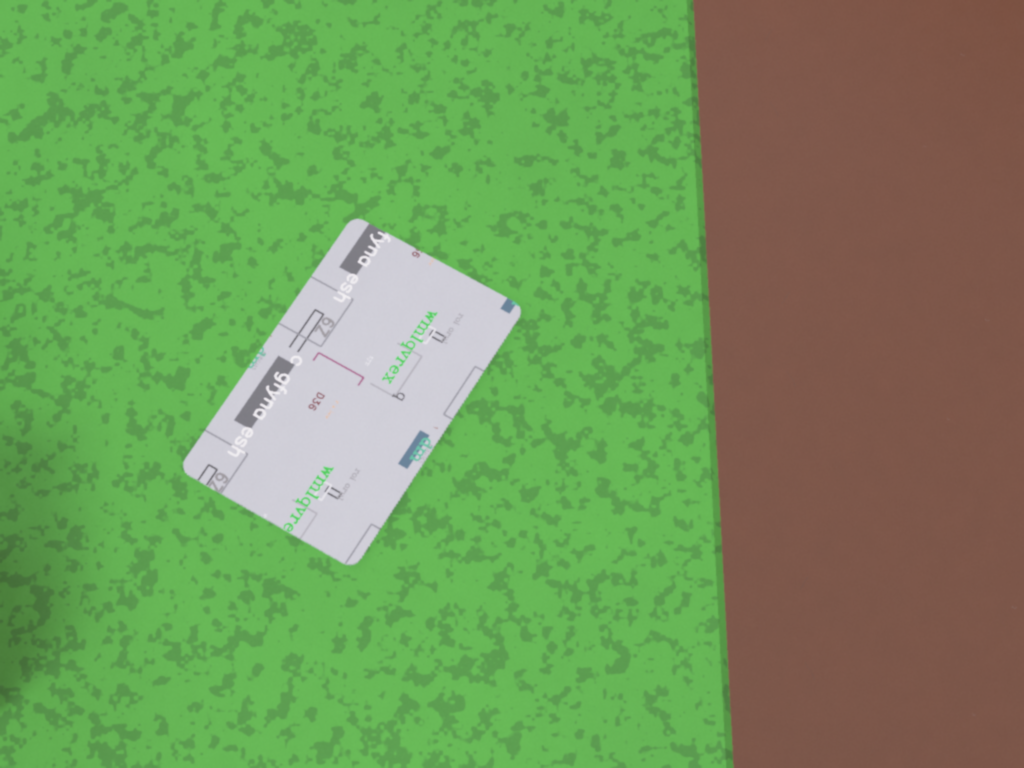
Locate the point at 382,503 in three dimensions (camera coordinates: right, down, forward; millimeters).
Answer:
(-34, 31, 783)

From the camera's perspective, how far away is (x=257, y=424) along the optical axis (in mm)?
792

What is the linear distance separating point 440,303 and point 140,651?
0.123 m

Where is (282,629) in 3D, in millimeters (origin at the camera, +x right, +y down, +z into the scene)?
(-59, 63, 770)

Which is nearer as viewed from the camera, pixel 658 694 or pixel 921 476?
pixel 658 694

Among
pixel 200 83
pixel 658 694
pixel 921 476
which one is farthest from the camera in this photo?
pixel 921 476

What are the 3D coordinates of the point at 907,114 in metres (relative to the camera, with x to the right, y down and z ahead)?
(0.230, -0.157, 1.753)

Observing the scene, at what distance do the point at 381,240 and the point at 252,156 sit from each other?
44mm

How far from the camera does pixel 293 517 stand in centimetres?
78.1

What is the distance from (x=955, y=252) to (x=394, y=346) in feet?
3.156

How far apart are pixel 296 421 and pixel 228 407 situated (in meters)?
0.018

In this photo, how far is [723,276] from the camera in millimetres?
1712

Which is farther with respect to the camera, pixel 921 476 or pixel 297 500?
pixel 921 476

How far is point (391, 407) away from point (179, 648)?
0.278 feet

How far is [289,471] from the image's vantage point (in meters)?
0.786

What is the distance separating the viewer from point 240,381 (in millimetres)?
797

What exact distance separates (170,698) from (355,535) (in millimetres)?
63

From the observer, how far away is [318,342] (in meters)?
0.801

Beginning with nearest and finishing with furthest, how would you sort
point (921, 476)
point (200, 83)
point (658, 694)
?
point (658, 694) < point (200, 83) < point (921, 476)

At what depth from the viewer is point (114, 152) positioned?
82.5cm

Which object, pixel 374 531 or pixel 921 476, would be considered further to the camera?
pixel 921 476

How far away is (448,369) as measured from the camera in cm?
79.8

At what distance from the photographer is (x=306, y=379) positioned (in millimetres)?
797
